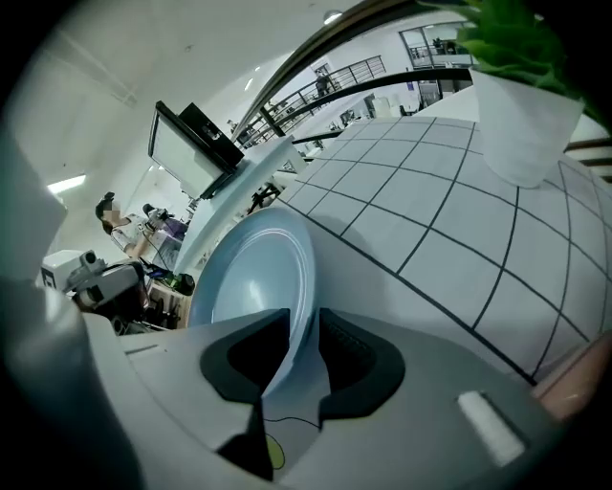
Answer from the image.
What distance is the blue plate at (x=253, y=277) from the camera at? 17.4 cm.
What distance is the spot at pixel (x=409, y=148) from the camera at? 15.5 cm.
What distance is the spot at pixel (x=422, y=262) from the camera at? 9.4 cm.
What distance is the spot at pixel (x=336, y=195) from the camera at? 18.8 cm.
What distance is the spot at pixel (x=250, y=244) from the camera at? 20.2 cm.
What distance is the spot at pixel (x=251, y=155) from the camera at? 74.5 cm.
